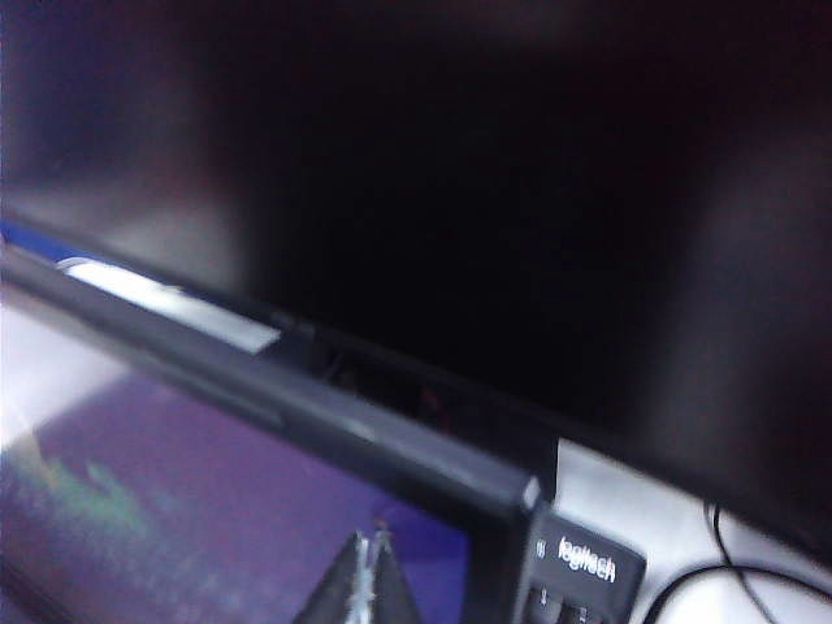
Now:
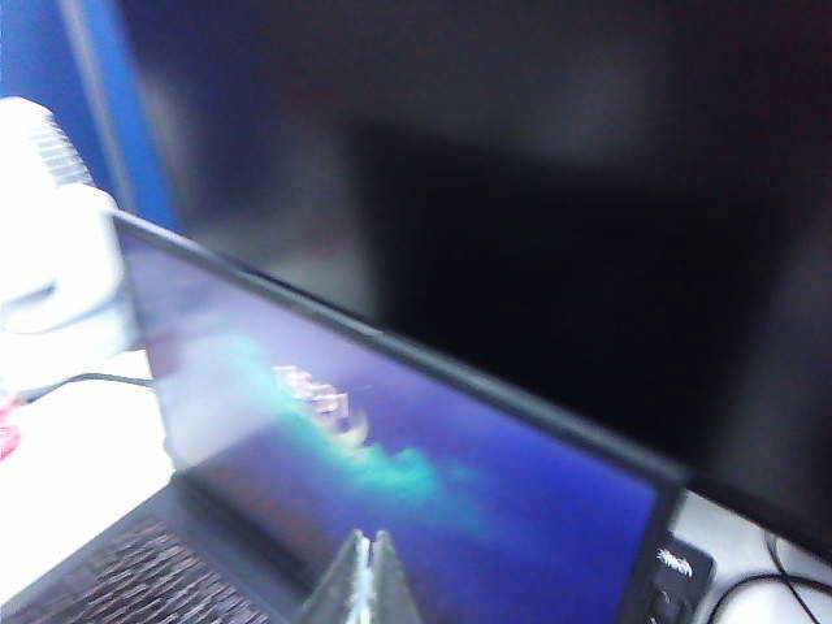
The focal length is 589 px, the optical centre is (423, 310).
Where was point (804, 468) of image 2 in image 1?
[762, 430]
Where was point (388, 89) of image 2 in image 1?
out of view
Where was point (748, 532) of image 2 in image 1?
[685, 507]
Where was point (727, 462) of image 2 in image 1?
[653, 428]
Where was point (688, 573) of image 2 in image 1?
[610, 578]
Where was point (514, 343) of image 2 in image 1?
[356, 282]
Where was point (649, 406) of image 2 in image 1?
[542, 355]
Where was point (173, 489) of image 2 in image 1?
out of view
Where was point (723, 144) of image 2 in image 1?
out of view
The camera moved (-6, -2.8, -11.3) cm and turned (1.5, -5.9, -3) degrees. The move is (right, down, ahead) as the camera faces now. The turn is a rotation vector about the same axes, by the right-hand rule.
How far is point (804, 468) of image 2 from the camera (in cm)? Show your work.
In image 1: (762, 430)
Lens distortion: small
With the camera's turn undone = (762, 430) rotated by (-1.5, 5.9, 3) degrees = (843, 476)
Shift in x = 843 - 804 = 39 px
Pixels from centre = 843 - 423 = 420 px
Depth = (focal length · move right - pixels from centre · move ahead) / shift = (589 · (-6) - 420 · (-11.3)) / 39 = (-3534 - (-4746)) / 39 = 1212 / 39 = 31.1 cm
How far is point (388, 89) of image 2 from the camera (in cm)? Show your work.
In image 1: out of view, so can't triangulate
Depth ≈ 32.6 cm
